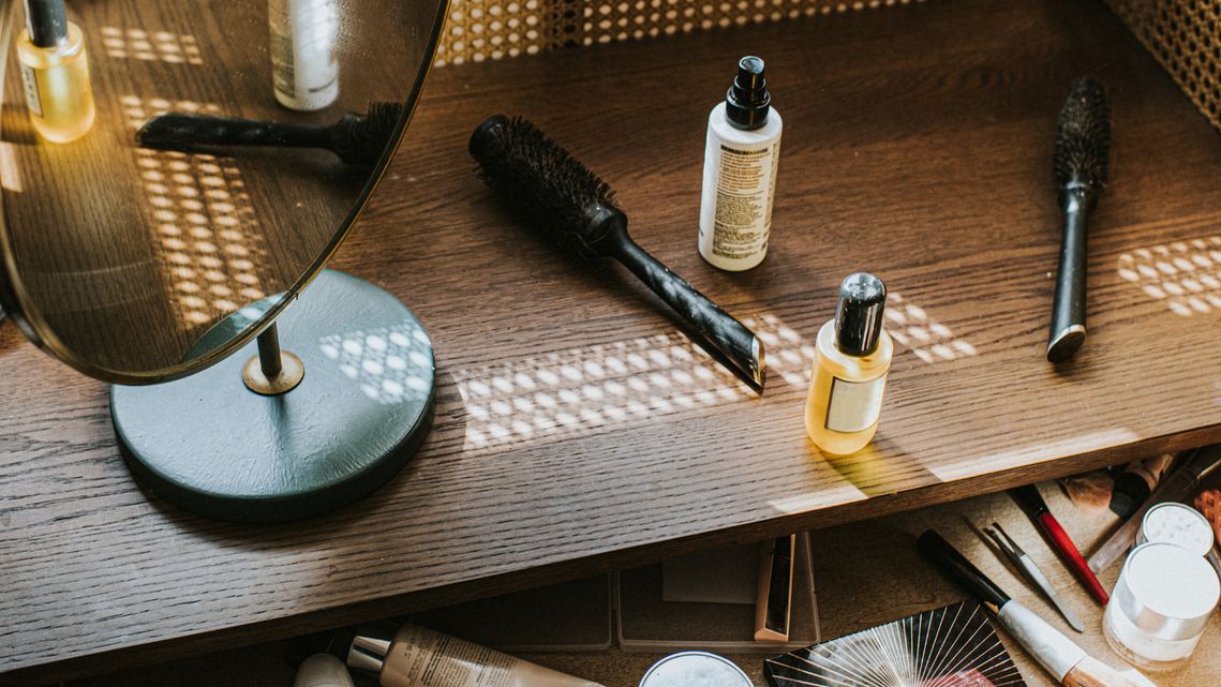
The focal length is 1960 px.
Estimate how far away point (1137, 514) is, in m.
1.147
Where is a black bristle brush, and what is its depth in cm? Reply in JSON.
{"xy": [597, 228], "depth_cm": 110.3}
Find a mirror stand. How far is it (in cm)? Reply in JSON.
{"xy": [288, 409], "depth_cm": 101.0}
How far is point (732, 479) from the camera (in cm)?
102.8
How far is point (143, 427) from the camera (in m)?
0.992
